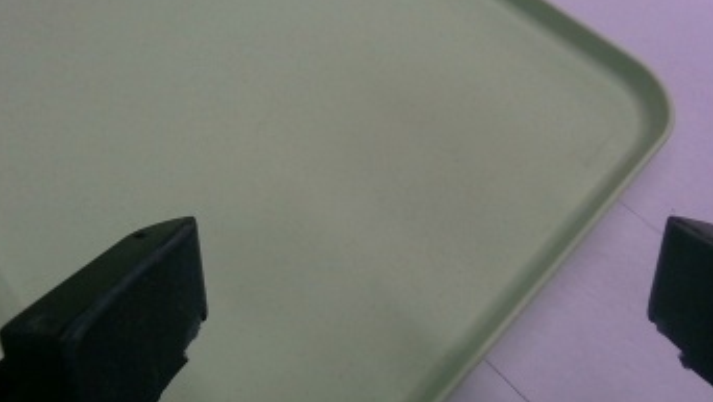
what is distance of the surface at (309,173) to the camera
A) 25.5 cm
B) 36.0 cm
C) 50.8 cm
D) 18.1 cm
D
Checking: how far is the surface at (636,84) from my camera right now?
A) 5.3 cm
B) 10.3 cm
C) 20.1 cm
C
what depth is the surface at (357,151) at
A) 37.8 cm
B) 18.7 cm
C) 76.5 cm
B
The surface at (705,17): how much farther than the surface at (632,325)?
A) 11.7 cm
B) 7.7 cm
B
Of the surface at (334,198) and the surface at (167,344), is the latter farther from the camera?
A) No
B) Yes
A
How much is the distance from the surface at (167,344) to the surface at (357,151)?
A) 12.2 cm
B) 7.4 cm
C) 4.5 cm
A
